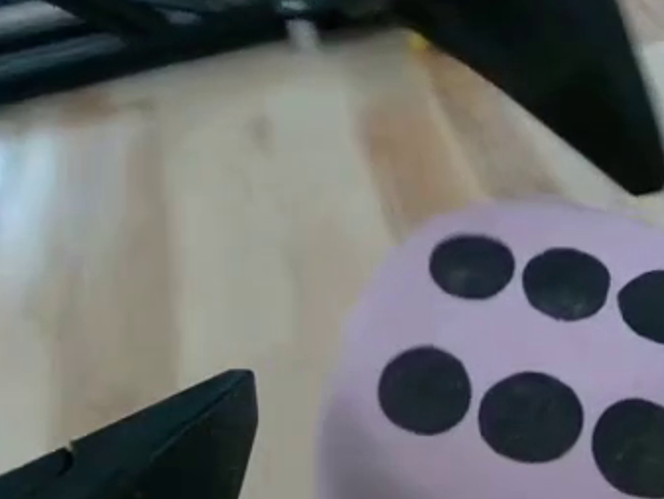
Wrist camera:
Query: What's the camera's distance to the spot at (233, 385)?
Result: Roughly 10.1 centimetres from the viewpoint.
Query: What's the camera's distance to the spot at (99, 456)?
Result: Roughly 7.6 centimetres from the viewpoint.
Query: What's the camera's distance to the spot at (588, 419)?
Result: Roughly 10.0 centimetres from the viewpoint.
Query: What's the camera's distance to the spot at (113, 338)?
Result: Roughly 24.9 centimetres from the viewpoint.
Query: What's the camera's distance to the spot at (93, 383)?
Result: Roughly 23.6 centimetres from the viewpoint.
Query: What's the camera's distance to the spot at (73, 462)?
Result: Roughly 7.5 centimetres from the viewpoint.
